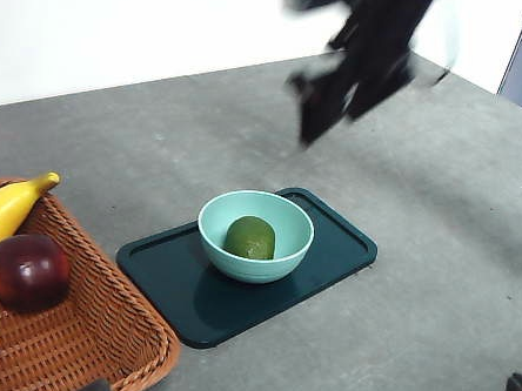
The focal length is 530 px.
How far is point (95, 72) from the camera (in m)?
0.83
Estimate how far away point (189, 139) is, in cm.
77.6
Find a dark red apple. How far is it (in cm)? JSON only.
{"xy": [28, 265], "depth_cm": 45.3}
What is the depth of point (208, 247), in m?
0.54
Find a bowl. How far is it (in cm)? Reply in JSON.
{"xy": [287, 218], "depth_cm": 60.3}
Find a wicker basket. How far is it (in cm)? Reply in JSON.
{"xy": [107, 334], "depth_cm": 46.8}
